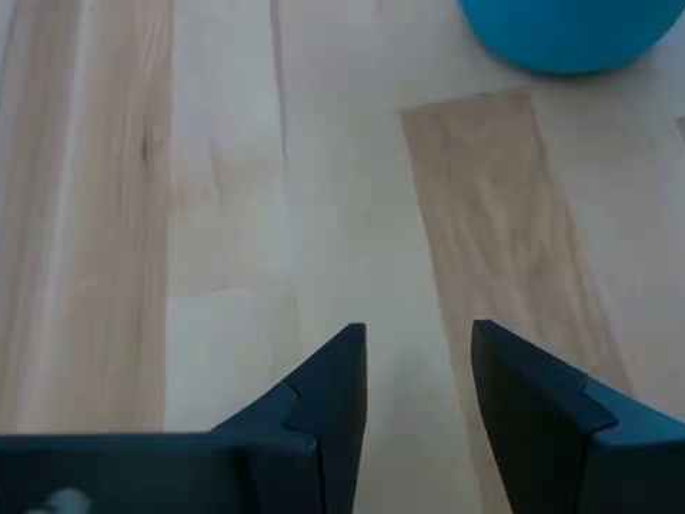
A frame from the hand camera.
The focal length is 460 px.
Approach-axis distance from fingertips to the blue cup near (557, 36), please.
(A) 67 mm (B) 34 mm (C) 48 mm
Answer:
A
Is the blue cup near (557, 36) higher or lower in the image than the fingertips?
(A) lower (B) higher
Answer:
B
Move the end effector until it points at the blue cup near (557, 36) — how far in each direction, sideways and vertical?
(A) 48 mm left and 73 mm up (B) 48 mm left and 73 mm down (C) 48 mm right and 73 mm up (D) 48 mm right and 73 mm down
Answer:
C
